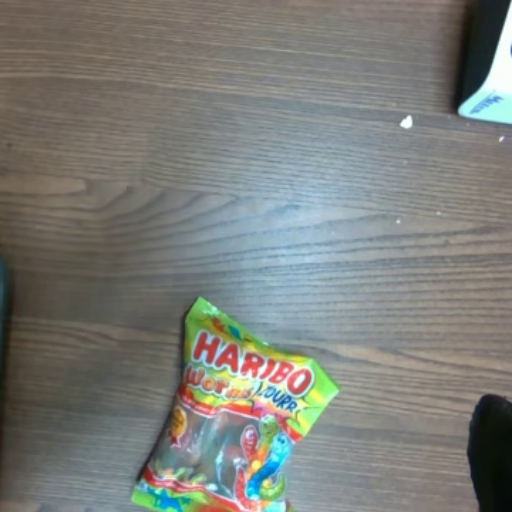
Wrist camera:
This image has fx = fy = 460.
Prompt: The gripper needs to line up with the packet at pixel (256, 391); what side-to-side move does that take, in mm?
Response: 29 mm to the right

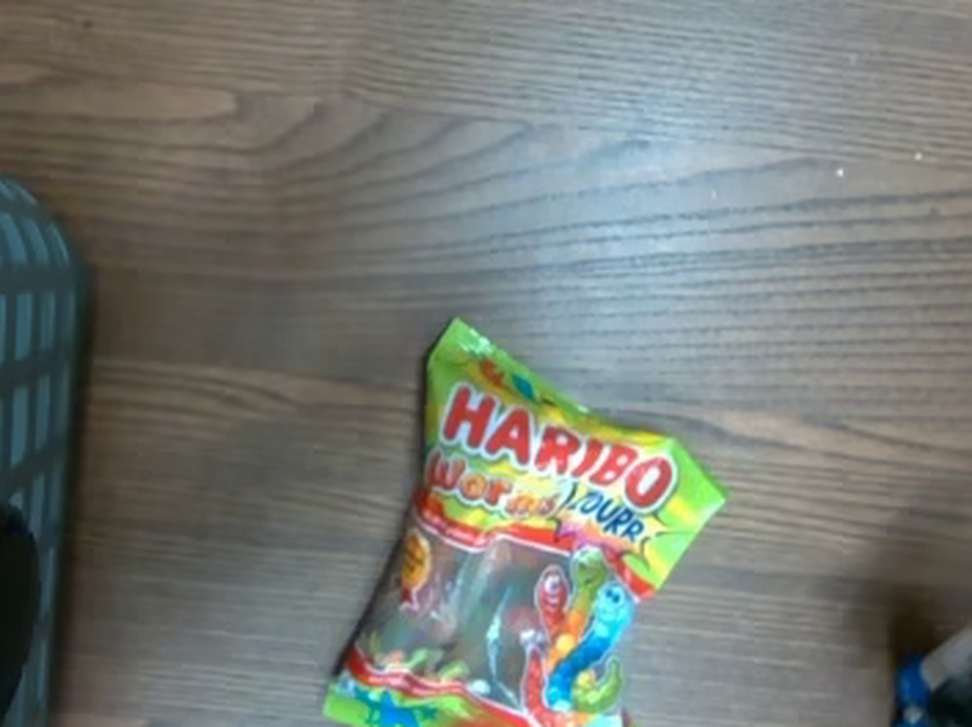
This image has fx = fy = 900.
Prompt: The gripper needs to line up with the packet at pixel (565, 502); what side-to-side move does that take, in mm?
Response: 29 mm to the right

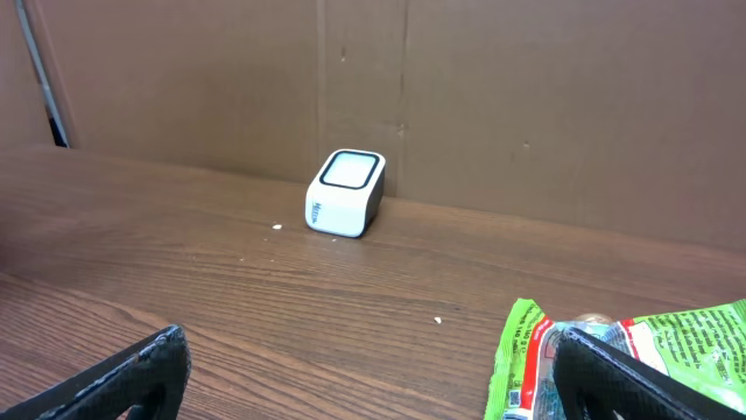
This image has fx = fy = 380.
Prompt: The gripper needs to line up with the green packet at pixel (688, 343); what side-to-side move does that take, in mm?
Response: 200 mm to the right

